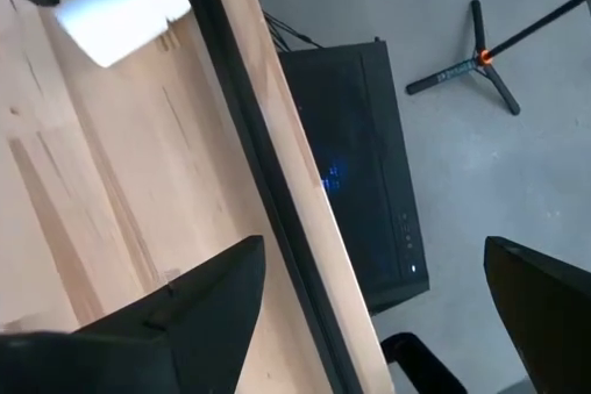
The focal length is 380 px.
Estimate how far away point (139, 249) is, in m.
0.256
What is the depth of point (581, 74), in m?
1.302
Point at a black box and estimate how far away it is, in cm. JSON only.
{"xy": [362, 173], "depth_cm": 64.4}
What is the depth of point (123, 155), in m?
0.255
